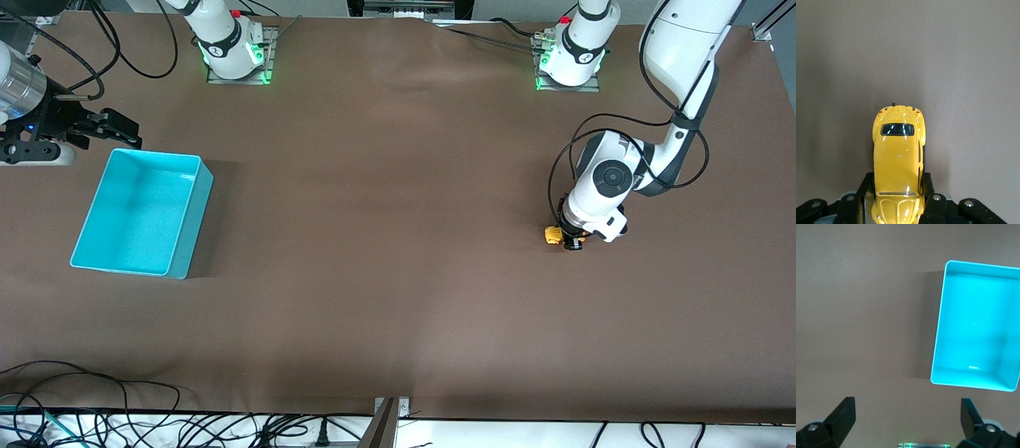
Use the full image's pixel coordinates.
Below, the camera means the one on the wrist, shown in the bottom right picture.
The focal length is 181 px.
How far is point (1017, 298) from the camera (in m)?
0.518
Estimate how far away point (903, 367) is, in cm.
58.9
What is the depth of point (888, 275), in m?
0.522
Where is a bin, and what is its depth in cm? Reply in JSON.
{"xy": [983, 331], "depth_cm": 55.9}
